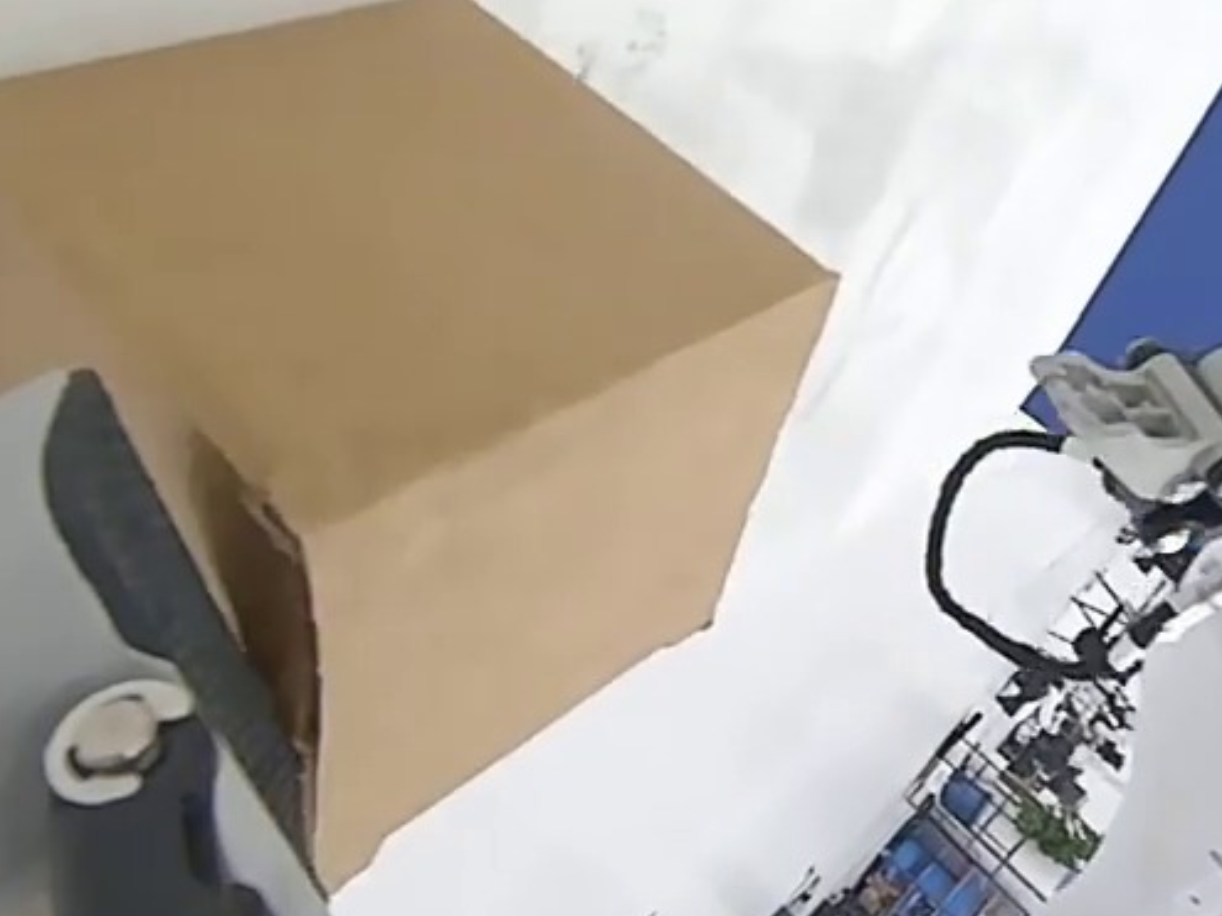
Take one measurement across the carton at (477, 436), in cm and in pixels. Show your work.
Actual size ≈ 10.3 cm
Opposite edges: (195, 43), (640, 662)
Apparent size = √((640 - 195)² + (662 - 43)²) = 762 px
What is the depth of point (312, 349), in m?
0.12
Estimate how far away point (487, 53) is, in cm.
17.2
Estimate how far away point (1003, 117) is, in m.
0.38
